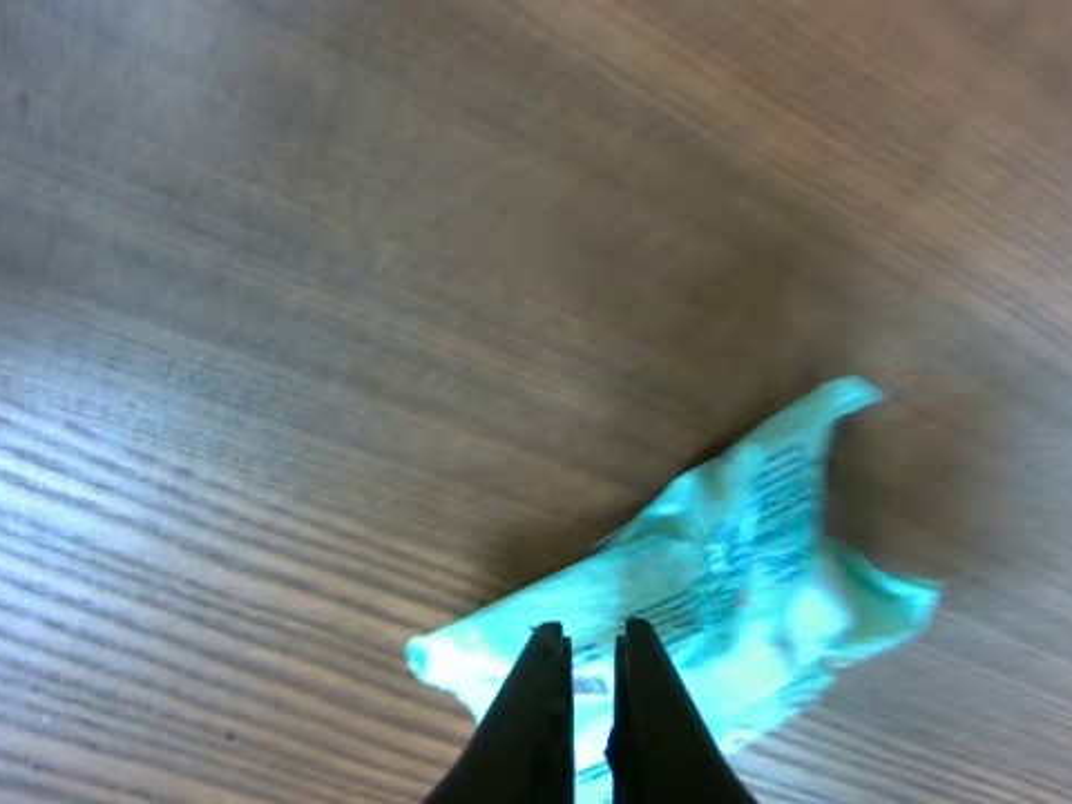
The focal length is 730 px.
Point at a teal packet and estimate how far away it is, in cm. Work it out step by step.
Pixel: (767, 604)
Edge pixels: (637, 518), (767, 729)
Size in the image = sqrt((767 - 637)^2 + (729 - 518)^2) = 248 px
Actual size ≈ 5.8 cm
Depth = focal length * actual size / size in the image = 730 * 5.8 / 248 = 17.1 cm
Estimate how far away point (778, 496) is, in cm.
15.6
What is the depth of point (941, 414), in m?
0.199
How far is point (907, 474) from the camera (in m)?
0.203
